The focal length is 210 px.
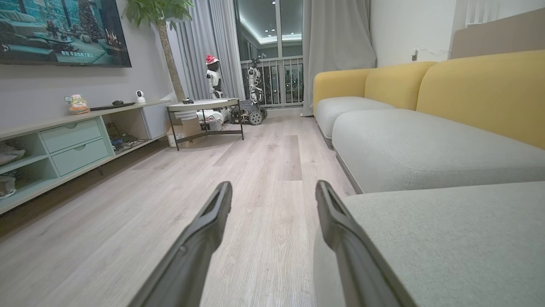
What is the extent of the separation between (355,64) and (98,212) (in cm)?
326.0

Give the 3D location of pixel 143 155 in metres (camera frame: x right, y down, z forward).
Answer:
(-1.316, 0.017, 2.162)

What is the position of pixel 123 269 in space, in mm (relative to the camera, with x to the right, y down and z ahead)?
(-553, 433, 780)

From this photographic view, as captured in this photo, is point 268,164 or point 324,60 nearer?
point 268,164

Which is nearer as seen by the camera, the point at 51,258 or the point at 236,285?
the point at 236,285

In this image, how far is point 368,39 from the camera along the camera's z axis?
2940mm

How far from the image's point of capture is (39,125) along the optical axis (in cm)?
123.4

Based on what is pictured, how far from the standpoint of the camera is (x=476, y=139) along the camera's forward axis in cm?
74.3

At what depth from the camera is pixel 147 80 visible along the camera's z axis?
2.484 m

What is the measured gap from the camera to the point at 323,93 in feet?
8.697

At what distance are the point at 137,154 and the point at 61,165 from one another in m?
0.896

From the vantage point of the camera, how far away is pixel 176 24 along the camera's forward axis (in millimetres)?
3142

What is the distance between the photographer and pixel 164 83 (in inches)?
109.54

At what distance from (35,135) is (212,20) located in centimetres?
285.3

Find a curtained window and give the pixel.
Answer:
(272, 51)

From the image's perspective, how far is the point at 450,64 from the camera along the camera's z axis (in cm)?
120.2

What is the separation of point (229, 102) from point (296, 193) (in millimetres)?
1377

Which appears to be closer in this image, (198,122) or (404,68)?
(404,68)
